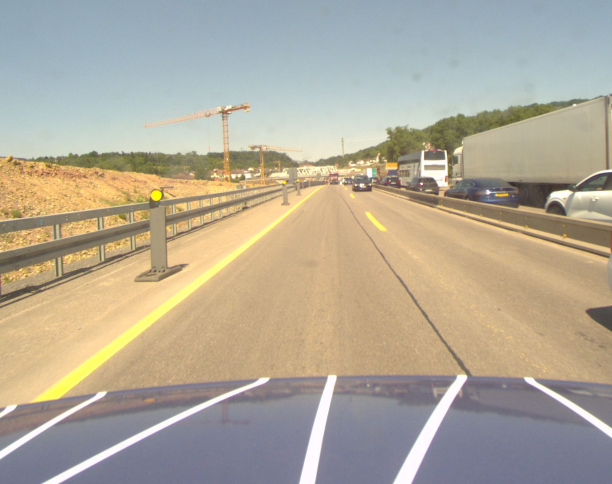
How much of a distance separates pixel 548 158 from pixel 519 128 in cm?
281

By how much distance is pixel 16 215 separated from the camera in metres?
14.0

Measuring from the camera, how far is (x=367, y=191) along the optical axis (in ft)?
120

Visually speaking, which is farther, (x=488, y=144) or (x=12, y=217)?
(x=488, y=144)

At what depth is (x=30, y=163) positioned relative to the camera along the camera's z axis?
1900cm

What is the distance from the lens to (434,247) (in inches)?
348

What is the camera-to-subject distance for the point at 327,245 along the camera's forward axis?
9646 millimetres

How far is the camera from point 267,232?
1275 cm

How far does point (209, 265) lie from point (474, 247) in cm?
588

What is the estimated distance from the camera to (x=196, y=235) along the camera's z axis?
1306 cm

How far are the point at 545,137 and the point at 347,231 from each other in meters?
9.58

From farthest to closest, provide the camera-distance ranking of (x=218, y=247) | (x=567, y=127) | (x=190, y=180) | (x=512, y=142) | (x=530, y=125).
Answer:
(x=190, y=180)
(x=512, y=142)
(x=530, y=125)
(x=567, y=127)
(x=218, y=247)

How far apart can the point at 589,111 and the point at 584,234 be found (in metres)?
11.2

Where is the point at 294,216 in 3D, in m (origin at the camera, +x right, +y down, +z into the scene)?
(-0.43, -1.19, 17.35)

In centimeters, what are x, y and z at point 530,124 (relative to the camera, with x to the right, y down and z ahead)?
(985, -505, 1550)

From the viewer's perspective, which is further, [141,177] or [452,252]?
[141,177]

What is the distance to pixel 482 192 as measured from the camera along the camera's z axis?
1423cm

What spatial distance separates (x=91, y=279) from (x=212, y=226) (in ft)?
25.5

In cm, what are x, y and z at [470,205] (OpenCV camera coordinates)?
(580, -125, 1297)

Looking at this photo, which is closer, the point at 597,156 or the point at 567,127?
the point at 597,156

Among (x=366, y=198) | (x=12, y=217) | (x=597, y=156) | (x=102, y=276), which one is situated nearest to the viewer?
(x=102, y=276)

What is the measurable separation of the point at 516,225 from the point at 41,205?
1698cm

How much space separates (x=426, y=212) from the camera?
1690cm
